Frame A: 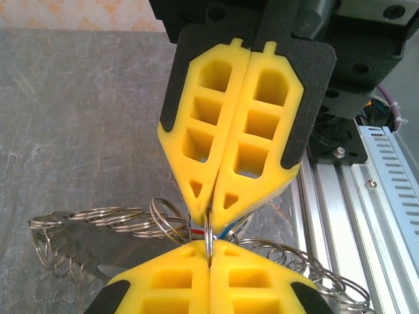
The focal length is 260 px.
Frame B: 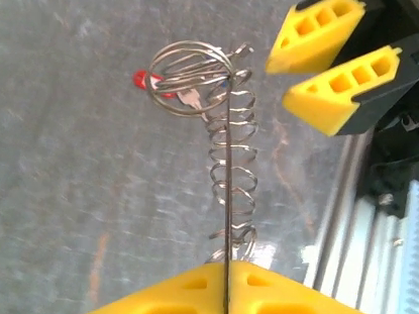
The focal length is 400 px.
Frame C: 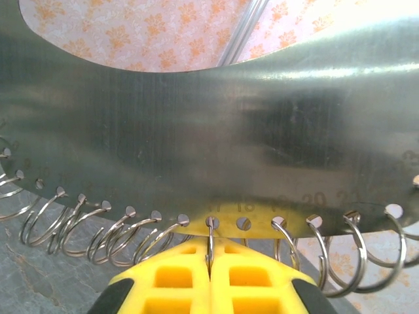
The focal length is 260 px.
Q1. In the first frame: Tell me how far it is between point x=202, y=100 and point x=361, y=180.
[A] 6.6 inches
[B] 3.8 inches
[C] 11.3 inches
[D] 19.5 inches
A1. [C]

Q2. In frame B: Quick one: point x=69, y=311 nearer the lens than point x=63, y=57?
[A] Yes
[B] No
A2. [A]

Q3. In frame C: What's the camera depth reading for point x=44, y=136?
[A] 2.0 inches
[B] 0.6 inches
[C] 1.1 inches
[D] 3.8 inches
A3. [D]

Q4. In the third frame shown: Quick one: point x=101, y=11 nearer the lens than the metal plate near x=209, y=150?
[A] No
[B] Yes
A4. [A]

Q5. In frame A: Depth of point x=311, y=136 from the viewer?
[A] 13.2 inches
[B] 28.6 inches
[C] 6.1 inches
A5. [A]

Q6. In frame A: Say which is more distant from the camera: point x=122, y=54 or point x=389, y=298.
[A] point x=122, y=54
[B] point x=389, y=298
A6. [A]

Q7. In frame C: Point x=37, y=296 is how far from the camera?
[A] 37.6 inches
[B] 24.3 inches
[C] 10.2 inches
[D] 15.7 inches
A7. [C]

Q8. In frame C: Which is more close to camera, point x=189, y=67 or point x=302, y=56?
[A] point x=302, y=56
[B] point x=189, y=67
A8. [A]

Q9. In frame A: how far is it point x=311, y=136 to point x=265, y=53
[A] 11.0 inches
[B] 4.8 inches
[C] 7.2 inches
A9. [A]

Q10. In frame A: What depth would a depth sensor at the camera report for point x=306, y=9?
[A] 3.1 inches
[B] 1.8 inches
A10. [A]

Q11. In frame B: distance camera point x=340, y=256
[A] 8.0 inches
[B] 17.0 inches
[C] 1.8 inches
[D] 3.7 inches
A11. [B]

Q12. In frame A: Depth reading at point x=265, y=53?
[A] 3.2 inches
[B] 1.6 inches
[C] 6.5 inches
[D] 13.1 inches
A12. [A]

